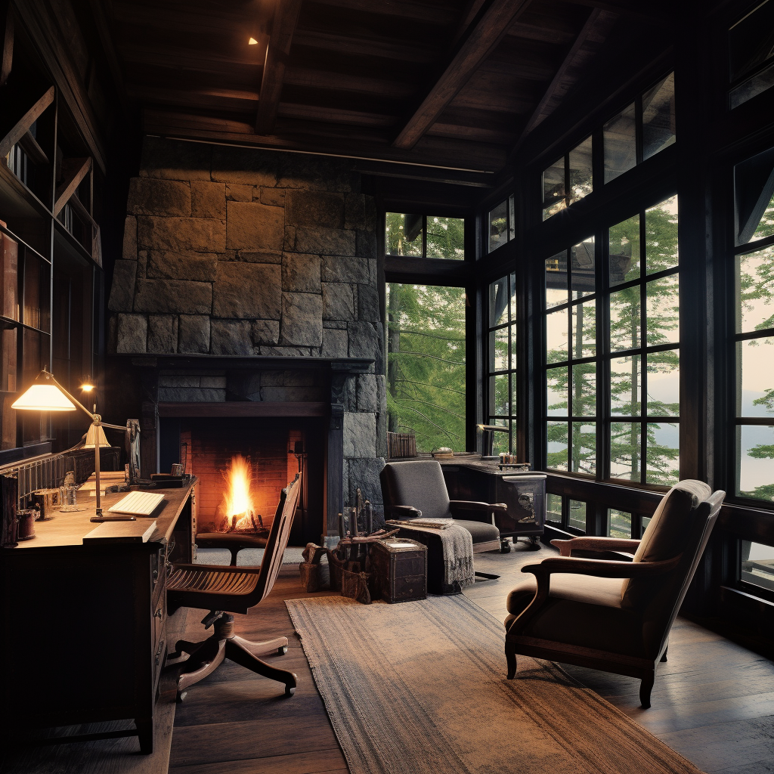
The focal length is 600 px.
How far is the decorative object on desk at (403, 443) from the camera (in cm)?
612.9
